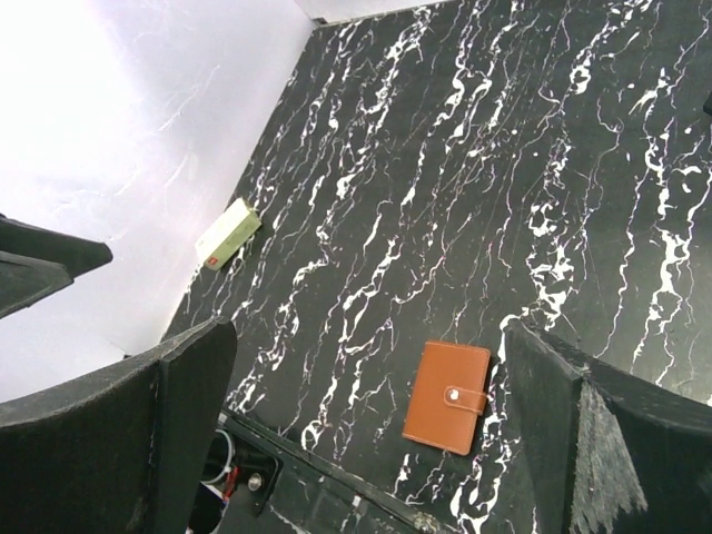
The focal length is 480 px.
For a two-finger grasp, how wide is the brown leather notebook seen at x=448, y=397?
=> approximately 7.8cm
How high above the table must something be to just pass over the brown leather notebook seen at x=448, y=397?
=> approximately 2.1cm
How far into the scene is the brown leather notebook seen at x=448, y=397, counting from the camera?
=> approximately 48.3cm
